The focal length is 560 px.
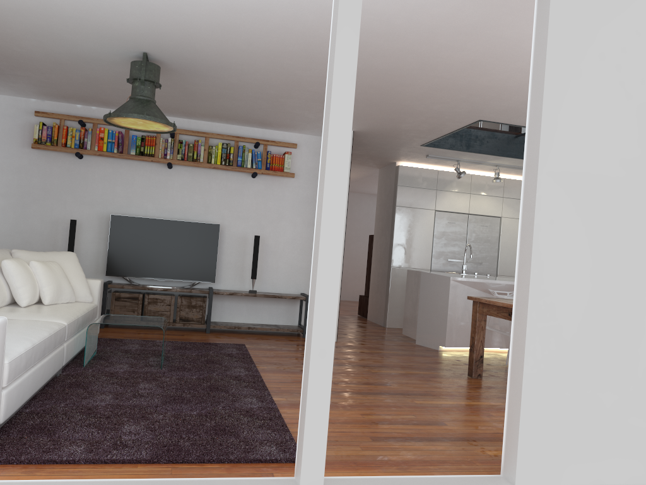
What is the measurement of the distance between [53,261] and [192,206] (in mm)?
2026

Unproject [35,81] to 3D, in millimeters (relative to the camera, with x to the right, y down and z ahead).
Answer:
(-2877, -1614, 5601)

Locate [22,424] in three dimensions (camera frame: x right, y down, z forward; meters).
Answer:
(-1.54, 0.93, 2.86)

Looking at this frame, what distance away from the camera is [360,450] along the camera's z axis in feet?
9.62

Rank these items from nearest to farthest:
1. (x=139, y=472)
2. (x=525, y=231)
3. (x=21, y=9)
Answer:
1. (x=525, y=231)
2. (x=139, y=472)
3. (x=21, y=9)

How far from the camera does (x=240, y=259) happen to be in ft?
22.6

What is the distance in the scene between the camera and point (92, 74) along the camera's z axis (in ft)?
17.1

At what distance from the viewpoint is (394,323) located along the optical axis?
8.37 m

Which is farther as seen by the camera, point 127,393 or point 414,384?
point 414,384

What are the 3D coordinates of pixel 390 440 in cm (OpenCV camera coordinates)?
(38, 111, 314)

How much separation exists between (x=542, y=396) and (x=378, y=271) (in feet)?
21.9

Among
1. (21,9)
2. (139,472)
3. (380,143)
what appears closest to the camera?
(139,472)

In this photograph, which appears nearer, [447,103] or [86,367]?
[86,367]

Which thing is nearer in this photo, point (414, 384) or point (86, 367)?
point (86, 367)

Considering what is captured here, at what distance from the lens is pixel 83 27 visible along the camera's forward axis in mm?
4054

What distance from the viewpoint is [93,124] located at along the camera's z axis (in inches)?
251

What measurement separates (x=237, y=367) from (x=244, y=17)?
2.69 metres

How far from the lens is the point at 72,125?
21.2ft

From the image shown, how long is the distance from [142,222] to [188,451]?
423 centimetres

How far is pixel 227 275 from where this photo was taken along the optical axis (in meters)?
6.85

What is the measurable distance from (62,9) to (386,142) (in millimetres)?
4267

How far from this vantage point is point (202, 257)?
21.7 feet

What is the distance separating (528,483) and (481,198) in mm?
6907
